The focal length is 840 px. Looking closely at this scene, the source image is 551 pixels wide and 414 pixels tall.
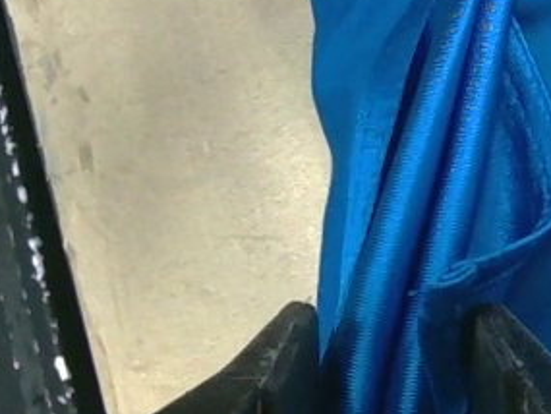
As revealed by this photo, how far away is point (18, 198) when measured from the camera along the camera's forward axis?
27.8cm

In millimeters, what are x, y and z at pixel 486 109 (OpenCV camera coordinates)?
(40, -19, 157)

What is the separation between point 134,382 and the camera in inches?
9.42

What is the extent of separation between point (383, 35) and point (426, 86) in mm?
21

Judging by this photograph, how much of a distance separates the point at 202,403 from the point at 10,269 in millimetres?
192

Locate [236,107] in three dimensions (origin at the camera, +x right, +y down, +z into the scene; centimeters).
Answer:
(-0.9, -2.6, 22.5)

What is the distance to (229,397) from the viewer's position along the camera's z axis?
0.324ft

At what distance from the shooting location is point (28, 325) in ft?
0.88

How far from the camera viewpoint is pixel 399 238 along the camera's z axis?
0.495 feet

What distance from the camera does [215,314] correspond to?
0.729 ft

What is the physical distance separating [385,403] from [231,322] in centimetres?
7.7

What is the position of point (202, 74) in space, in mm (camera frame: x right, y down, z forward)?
(-19, -36, 234)

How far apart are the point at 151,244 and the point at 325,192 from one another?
6.1cm

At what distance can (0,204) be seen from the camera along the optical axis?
11.13 inches

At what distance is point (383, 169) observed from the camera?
0.527 ft

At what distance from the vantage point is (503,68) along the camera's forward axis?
16.1 centimetres
